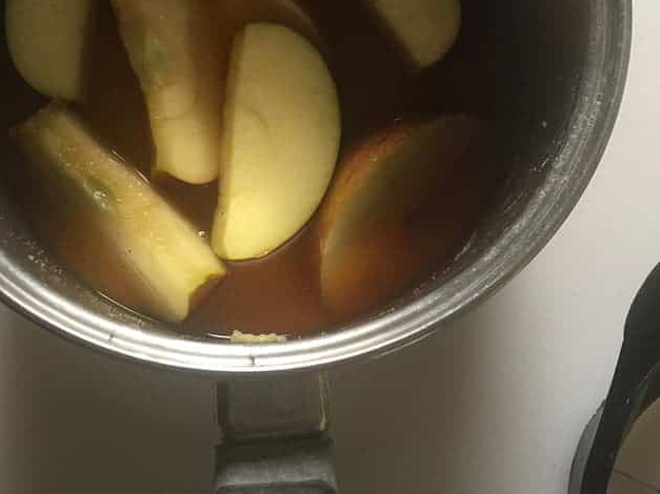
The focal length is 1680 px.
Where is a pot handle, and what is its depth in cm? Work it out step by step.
Pixel: (274, 436)
Opposite edges: (272, 376), (276, 493)
Apparent size = √((276 - 272)² + (493 - 376)²) = 117 px
Physical size ≈ 2.9 cm
Distance from the camera = focal length · physical size / apparent size = 1680 · 2.9 / 117 = 41.6 cm
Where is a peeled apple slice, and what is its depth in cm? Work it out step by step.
Pixel: (273, 141)
Opposite edges: (256, 256), (287, 27)
Apparent size = √((287 - 256)² + (256 - 27)²) = 231 px
Physical size ≈ 6.6 cm
Distance from the camera = focal length · physical size / apparent size = 1680 · 6.6 / 231 = 48.0 cm
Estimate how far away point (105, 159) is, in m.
0.482
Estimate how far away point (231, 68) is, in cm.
49.0
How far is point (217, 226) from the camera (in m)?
0.479
